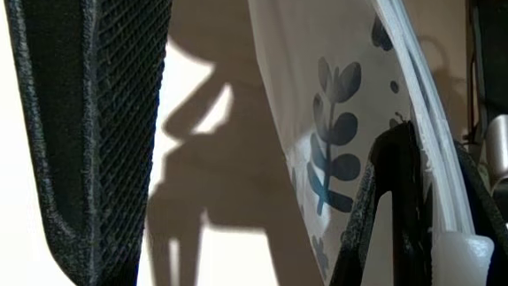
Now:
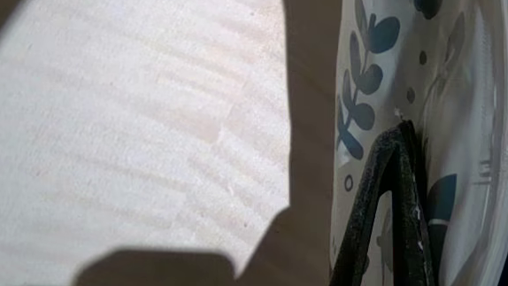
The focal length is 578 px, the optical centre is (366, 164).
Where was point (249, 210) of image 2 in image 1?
out of view
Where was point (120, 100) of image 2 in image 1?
out of view
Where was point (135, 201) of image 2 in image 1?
out of view
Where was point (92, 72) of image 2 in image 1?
out of view
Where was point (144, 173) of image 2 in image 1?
out of view
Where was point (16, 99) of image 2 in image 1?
out of view
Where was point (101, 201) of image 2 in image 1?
out of view
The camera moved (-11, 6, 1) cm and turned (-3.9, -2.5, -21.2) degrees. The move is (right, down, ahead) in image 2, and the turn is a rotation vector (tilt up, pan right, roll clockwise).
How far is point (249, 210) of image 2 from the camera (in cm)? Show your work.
Same point in image 1: out of view, so can't triangulate
Depth ≈ 20.8 cm
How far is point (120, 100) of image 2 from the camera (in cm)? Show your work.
Same point in image 1: out of view, so can't triangulate
Depth ≈ 20.1 cm
